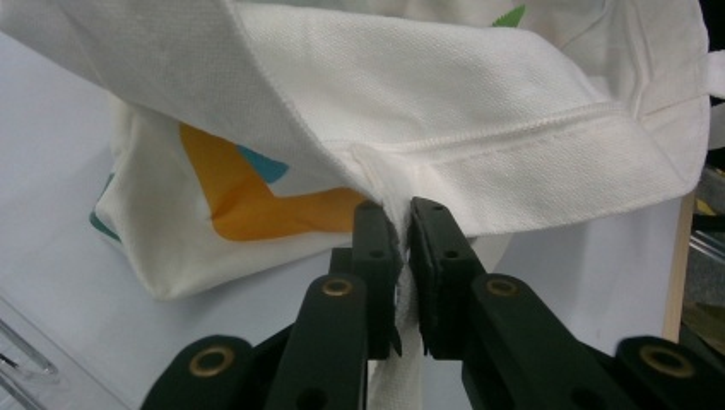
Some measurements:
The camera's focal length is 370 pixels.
- pixel of the white cloth: 402,234
